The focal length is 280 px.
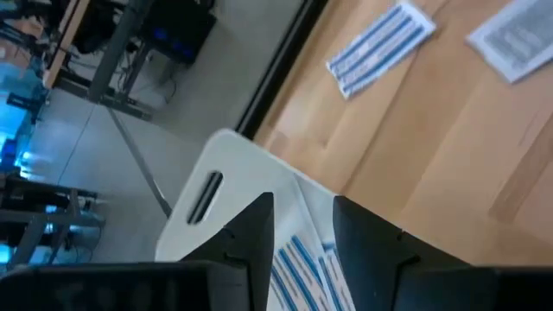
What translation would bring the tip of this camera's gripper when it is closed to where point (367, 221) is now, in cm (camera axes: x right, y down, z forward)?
(1.6, 0.0, -2.8)

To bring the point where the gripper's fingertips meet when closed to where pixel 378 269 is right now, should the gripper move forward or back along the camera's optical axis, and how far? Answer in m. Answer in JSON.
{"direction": "back", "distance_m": 0.041}

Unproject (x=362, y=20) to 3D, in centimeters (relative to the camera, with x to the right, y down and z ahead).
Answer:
(8.0, -13.1, 26.6)

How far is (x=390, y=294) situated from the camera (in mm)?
63

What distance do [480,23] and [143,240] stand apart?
2.490 m

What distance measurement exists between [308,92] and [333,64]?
0.036 meters

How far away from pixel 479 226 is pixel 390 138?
8.2cm

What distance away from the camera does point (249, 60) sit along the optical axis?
75.61 inches

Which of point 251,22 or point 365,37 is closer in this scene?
point 365,37

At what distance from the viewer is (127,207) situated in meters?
2.559

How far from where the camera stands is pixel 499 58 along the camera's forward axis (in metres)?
0.181

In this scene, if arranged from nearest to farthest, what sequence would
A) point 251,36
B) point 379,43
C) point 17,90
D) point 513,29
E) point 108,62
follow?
point 513,29 → point 379,43 → point 251,36 → point 108,62 → point 17,90

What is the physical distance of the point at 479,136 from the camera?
6.97 inches

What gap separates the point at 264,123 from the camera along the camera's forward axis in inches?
12.38

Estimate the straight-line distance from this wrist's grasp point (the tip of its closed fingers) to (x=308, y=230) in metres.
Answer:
0.133

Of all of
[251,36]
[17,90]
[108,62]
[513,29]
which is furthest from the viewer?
[17,90]

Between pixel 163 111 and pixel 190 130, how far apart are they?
1.983 feet

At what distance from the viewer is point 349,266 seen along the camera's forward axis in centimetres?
8.7

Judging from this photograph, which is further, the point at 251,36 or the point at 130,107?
the point at 130,107

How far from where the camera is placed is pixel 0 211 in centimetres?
270.1

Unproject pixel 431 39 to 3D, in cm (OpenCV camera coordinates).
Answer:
(11.9, -9.2, 21.6)

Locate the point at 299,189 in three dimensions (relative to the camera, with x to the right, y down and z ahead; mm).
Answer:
(18, 28, 247)

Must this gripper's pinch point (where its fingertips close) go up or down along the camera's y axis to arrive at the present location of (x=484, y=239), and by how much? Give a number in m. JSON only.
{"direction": "down", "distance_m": 0.029}

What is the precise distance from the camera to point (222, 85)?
206.0cm

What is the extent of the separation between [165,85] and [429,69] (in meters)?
2.868

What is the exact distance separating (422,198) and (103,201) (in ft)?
11.356
